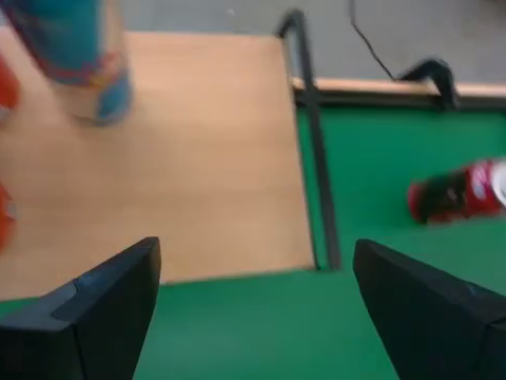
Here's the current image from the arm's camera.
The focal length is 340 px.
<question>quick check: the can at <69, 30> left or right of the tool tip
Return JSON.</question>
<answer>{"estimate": "left"}</answer>
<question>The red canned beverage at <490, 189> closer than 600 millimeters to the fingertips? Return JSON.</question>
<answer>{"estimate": true}</answer>
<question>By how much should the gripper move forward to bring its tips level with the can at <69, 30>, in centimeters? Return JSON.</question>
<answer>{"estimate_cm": 6.0}</answer>
